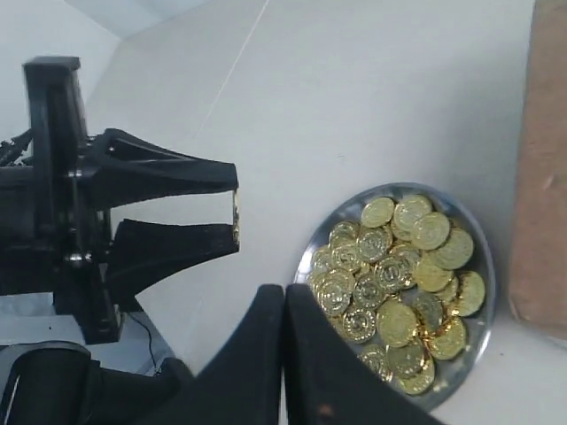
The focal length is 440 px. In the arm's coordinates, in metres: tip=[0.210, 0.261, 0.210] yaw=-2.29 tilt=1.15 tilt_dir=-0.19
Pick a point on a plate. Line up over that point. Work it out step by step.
Plate: pixel (452, 374)
Spot straight below the gripper: right of the picture
Offset right in the picture: about -0.073 m
Offset up in the picture: about 0.021 m
Picture right, in the arm's axes = (cos(yaw), sin(yaw)) = (cos(-2.29), sin(-2.29)) = (-0.659, -0.752)
Picture up, in the arm's axes = (-sin(yaw), cos(yaw)) = (0.752, -0.659)
Move = offset right * picture right + offset up * picture up = -0.073 * (-0.659, -0.752) + 0.021 * (0.752, -0.659) = (0.064, 0.041) m
New position = tip + move = (0.210, 0.261) + (0.064, 0.041) = (0.274, 0.302) m
Length of the move = sqrt(0.064^2 + 0.041^2) = 0.076 m
Lined up to begin with (within 0.02 m)? 0.076 >= 0.02, so no
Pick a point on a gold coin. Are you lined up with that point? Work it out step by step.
Gold coin: pixel (430, 230)
Spot straight below the gripper: right of the picture
Offset right in the picture: about -0.066 m
Offset up in the picture: about 0.131 m
Picture right, in the arm's axes = (cos(yaw), sin(yaw)) = (cos(-2.29), sin(-2.29)) = (-0.659, -0.752)
Picture up, in the arm's axes = (-sin(yaw), cos(yaw)) = (0.752, -0.659)
Move = offset right * picture right + offset up * picture up = -0.066 * (-0.659, -0.752) + 0.131 * (0.752, -0.659) = (0.142, -0.037) m
New position = tip + move = (0.210, 0.261) + (0.142, -0.037) = (0.352, 0.224) m
Length of the move = sqrt(0.142^2 + (-0.037)^2) = 0.147 m
Lined up (within 0.02 m)? 0.147 >= 0.02, so no
